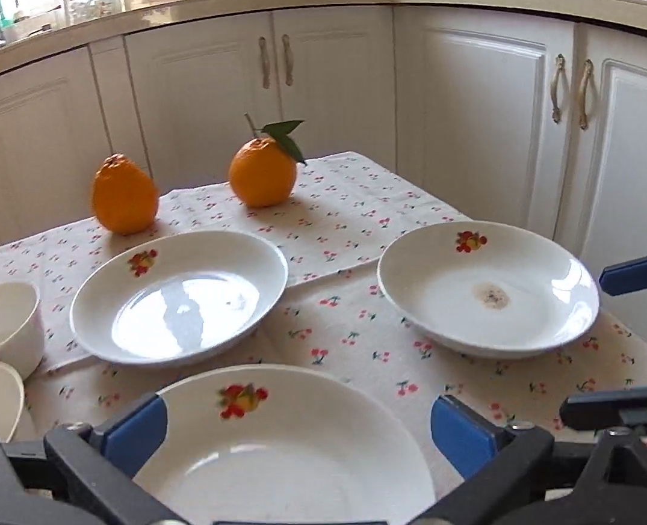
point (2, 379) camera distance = 23.2 cm
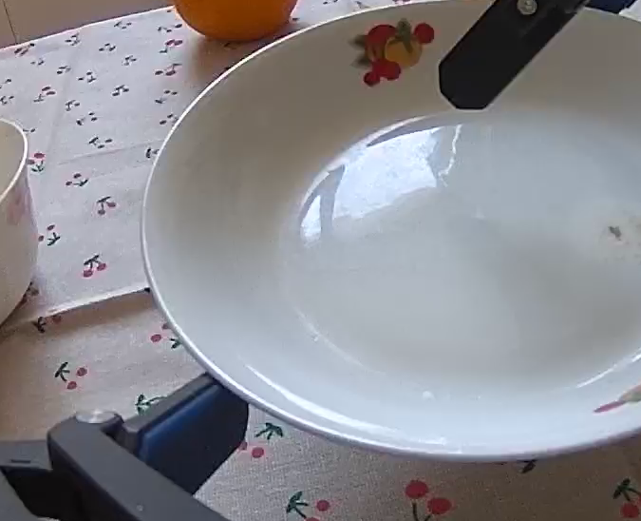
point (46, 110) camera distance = 38.9 cm
